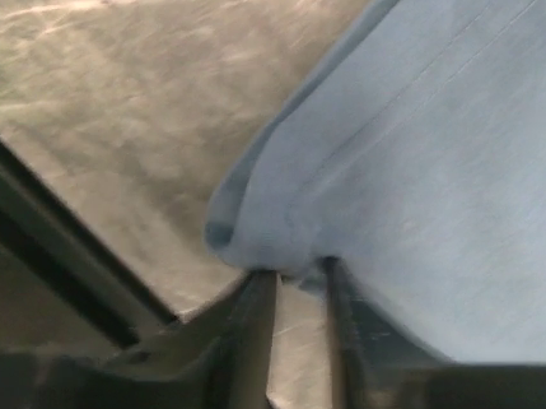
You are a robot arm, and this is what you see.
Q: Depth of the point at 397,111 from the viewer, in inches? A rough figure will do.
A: 5
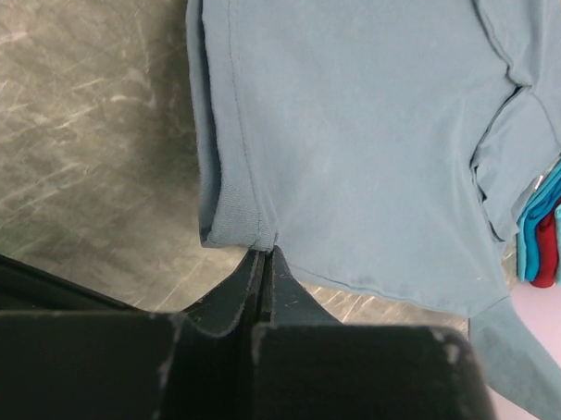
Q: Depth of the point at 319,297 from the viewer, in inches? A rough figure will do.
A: 15
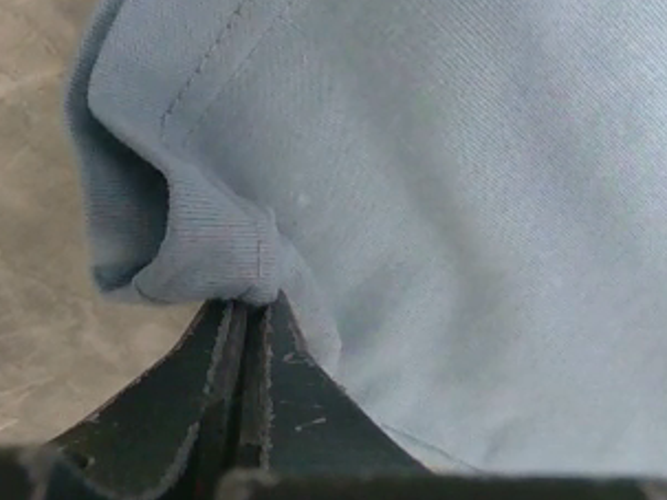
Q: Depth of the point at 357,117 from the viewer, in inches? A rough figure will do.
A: 6
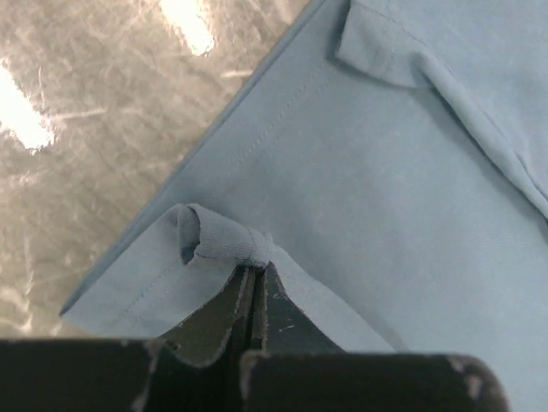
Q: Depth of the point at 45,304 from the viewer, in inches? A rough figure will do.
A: 7
